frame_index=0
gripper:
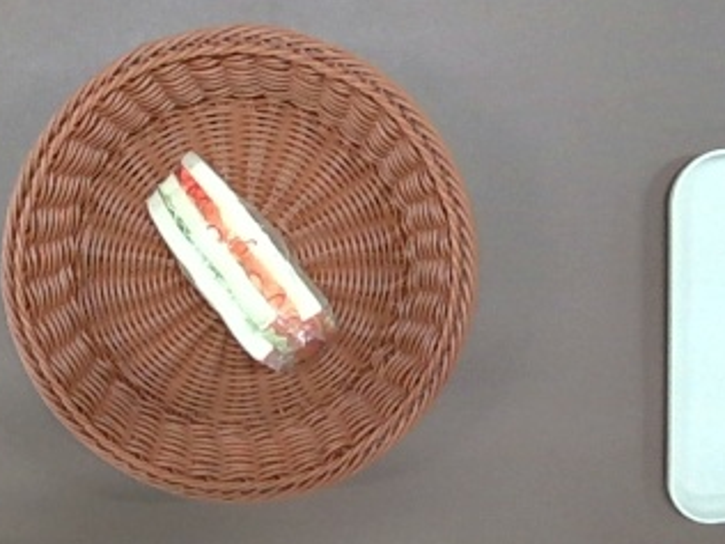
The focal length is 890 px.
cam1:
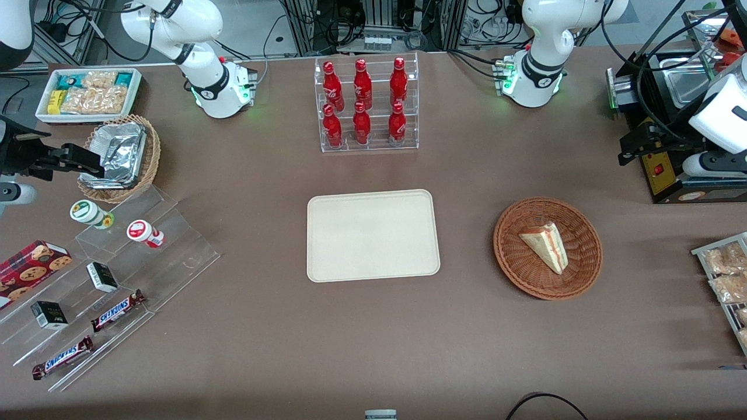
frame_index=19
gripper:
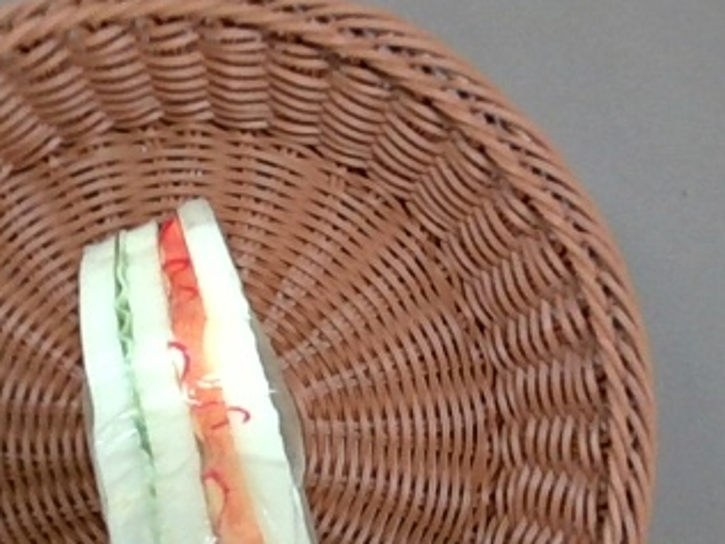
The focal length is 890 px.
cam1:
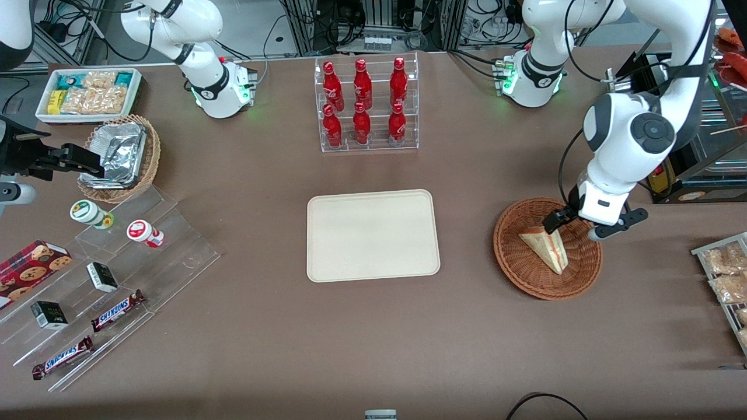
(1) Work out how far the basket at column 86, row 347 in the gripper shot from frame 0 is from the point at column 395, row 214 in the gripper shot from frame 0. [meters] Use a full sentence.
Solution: Going straight from the basket at column 86, row 347 in the gripper shot from frame 0 to the point at column 395, row 214 in the gripper shot from frame 0 covers 0.223 m.
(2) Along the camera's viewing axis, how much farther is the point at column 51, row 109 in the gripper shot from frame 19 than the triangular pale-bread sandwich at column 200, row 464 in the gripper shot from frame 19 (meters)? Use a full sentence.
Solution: The front-to-back separation from the triangular pale-bread sandwich at column 200, row 464 in the gripper shot from frame 19 back to the point at column 51, row 109 in the gripper shot from frame 19 is 0.076 m.
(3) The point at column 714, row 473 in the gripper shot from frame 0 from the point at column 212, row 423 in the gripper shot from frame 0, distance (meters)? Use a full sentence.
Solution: The vector from the point at column 714, row 473 in the gripper shot from frame 0 to the point at column 212, row 423 in the gripper shot from frame 0 has a length of 0.367 m.
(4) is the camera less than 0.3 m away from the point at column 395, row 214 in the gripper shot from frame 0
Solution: Nope
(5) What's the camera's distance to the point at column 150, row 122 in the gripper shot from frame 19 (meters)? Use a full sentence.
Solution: The point at column 150, row 122 in the gripper shot from frame 19 appears at a camera distance of 0.307 m.
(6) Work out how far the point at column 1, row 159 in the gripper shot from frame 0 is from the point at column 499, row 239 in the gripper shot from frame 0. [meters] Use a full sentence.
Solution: The distance from the point at column 1, row 159 in the gripper shot from frame 0 to the point at column 499, row 239 in the gripper shot from frame 0 is 0.337 m.
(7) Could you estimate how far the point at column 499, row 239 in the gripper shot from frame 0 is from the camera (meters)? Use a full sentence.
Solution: In camera coordinates, the point at column 499, row 239 in the gripper shot from frame 0 has a depth of 0.625 m.
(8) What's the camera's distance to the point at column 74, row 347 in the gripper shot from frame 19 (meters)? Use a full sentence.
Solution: The z-distance from the camera to the point at column 74, row 347 in the gripper shot from frame 19 is 0.298 m.
